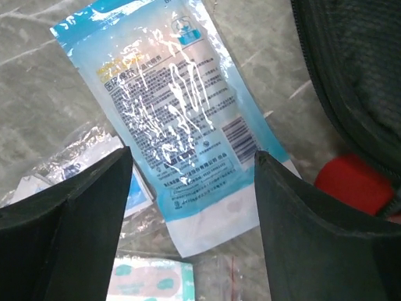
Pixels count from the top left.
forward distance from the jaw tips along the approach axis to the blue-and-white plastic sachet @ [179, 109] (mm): 58
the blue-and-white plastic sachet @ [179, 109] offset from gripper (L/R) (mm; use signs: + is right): -10
